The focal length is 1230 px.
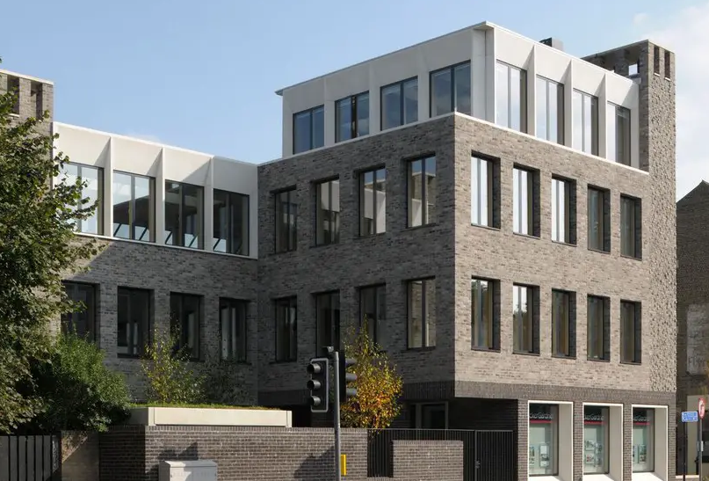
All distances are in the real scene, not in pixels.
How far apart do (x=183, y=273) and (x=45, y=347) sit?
1328 cm

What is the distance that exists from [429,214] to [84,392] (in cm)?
1201

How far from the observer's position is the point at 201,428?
2690 centimetres

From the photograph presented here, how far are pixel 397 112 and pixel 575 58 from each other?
591 cm

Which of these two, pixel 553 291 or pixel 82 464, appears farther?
pixel 553 291

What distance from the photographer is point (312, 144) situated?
1640 inches

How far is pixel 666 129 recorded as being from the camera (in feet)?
138

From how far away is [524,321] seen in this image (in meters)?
36.1

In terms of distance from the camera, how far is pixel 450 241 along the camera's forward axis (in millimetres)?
33948

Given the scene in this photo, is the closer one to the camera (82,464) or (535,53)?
(82,464)

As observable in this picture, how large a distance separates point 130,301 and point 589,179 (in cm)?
1465

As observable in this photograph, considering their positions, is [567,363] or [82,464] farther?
[567,363]

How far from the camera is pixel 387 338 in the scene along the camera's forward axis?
3580 centimetres

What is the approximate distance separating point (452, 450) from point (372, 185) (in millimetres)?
8757

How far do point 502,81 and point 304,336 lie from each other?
9.91 meters

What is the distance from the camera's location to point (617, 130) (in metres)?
40.9

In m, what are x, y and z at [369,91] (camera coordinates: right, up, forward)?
(0.48, 4.83, 39.68)

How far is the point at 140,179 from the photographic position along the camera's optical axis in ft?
122

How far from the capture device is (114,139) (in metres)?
36.4

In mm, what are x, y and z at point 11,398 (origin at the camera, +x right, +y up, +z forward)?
(-6821, -3148, 24326)

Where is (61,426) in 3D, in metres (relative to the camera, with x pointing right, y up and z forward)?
(-6.50, -4.14, 27.15)
